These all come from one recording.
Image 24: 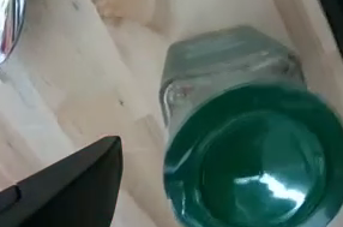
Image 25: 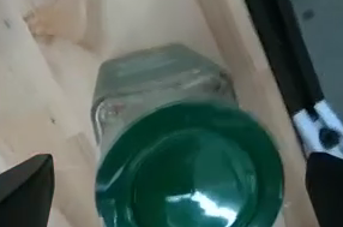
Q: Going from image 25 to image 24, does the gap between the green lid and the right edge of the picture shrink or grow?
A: shrink
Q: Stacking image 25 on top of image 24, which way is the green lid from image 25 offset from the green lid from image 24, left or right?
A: left
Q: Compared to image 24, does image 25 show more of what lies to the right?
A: yes
